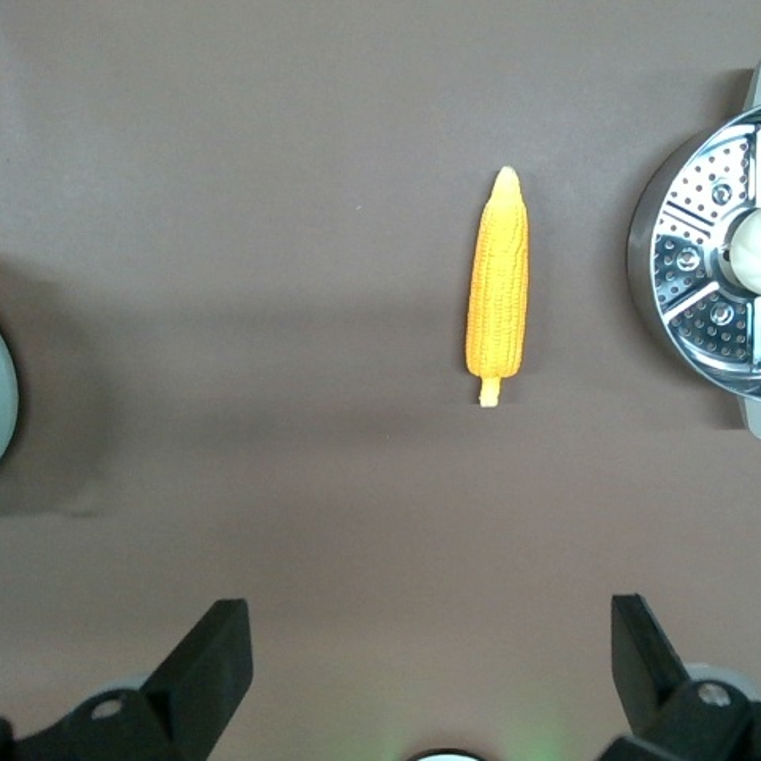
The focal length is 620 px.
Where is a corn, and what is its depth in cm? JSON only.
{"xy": [495, 325], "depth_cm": 52.9}
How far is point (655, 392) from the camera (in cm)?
58.3
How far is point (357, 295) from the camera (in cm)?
56.3
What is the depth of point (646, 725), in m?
0.12
